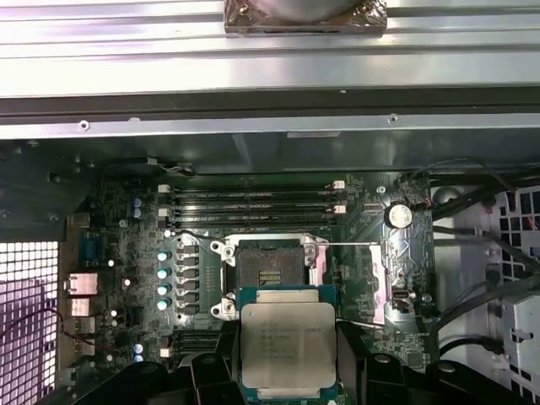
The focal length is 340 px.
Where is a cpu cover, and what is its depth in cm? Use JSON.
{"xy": [246, 16], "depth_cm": 32.3}
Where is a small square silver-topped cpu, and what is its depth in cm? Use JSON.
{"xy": [288, 337], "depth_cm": 15.4}
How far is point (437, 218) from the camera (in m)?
0.304
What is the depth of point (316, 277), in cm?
28.1
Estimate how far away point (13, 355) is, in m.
0.212
